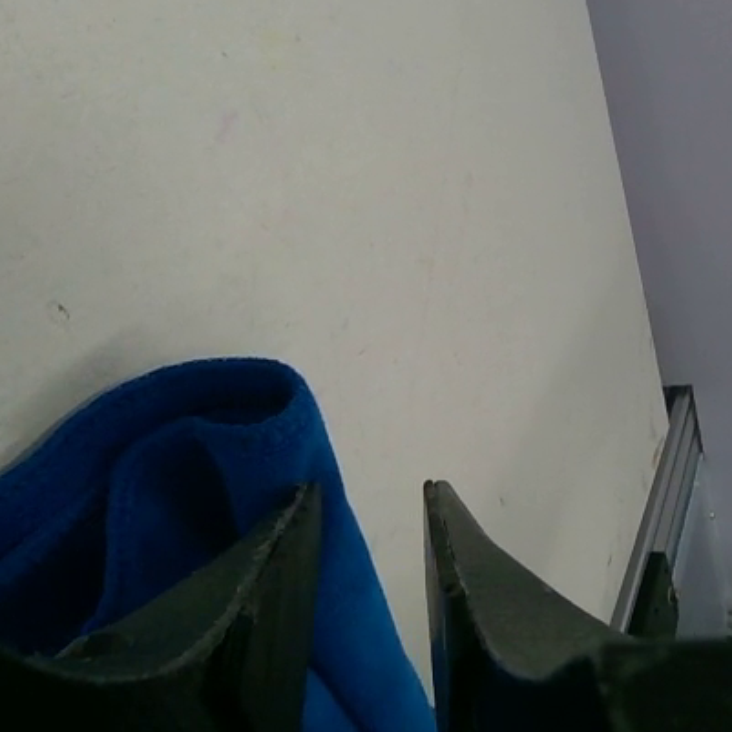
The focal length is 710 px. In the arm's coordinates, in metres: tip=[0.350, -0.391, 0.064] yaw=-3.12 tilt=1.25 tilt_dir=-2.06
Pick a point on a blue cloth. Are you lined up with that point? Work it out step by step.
Blue cloth: pixel (168, 466)
Spot straight below the gripper: (197, 483)
Error right in the image ≈ -0.024 m
Error up in the image ≈ 0.004 m
Image right, in the arm's axes = (cos(yaw), sin(yaw)) = (cos(-3.12), sin(-3.12)) = (-1.000, -0.022)
Image up, in the arm's axes = (-sin(yaw), cos(yaw)) = (0.022, -1.000)
Move = error right × image right + error up × image up = -0.024 × (-1.000, -0.022) + 0.004 × (0.022, -1.000) = (0.024, -0.003) m
Goal = tip + move = (0.350, -0.391) + (0.024, -0.003) = (0.374, -0.394) m
Distance to move = √(0.024² + (-0.003)²) = 0.024 m
Lined up (within 0.02 m)? 0.024 ≥ 0.02, so no
